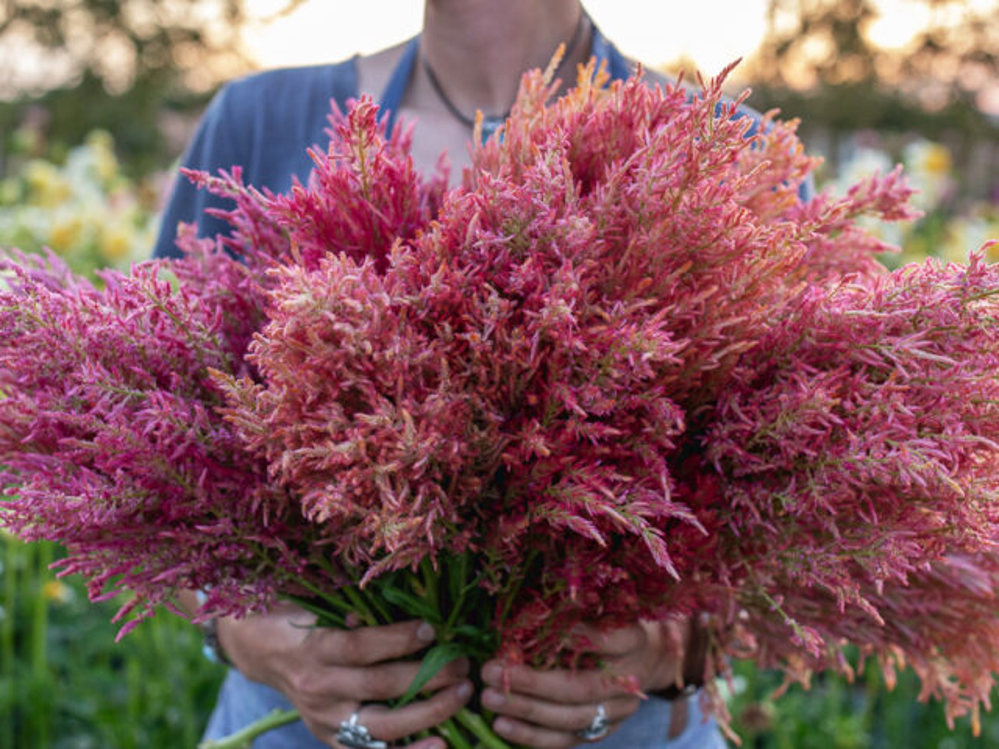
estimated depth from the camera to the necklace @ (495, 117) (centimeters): 95.1
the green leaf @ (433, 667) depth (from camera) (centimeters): 69.7
